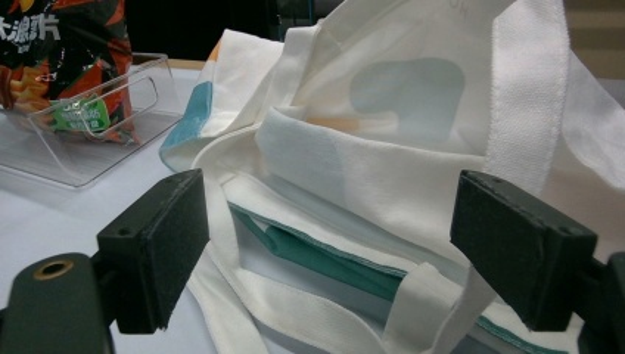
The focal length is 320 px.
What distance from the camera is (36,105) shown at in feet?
1.014

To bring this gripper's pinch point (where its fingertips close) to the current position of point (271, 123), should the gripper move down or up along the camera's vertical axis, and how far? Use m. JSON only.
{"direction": "up", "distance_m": 0.040}

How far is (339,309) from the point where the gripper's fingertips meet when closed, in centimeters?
7.5

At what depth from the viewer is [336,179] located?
0.592ft

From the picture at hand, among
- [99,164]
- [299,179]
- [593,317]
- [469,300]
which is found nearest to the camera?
[593,317]

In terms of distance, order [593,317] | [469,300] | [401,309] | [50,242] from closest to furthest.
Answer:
[593,317] → [469,300] → [401,309] → [50,242]

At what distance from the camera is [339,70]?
0.849 ft

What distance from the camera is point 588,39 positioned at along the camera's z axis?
121.9 centimetres

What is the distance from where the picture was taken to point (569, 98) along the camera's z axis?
169 millimetres

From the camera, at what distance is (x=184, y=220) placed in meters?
0.084

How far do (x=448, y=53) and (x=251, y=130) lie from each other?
169 millimetres

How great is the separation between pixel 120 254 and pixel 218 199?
165mm

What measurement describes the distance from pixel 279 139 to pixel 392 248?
0.094 metres

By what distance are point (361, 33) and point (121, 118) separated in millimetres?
262

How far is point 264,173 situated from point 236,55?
0.110 meters

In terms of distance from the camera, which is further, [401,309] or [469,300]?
[401,309]

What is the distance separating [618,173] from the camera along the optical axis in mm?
133

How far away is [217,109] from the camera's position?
0.853 ft

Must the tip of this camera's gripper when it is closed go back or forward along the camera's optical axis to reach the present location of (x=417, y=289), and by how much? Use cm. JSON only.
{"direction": "forward", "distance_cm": 3.4}

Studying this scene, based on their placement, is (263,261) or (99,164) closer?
(263,261)

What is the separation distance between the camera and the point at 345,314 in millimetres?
157

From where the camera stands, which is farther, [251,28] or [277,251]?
[251,28]

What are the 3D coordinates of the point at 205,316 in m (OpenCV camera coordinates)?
(-0.058, 0.076, 0.174)

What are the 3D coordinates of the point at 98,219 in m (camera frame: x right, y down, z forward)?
(-0.175, 0.035, 0.261)

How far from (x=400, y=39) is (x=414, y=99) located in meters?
0.061

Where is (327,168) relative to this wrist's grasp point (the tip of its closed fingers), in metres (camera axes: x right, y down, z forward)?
(0.000, -0.011, 0.070)

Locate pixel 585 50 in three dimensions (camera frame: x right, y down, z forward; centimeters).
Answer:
(107.1, -49.1, 124.4)
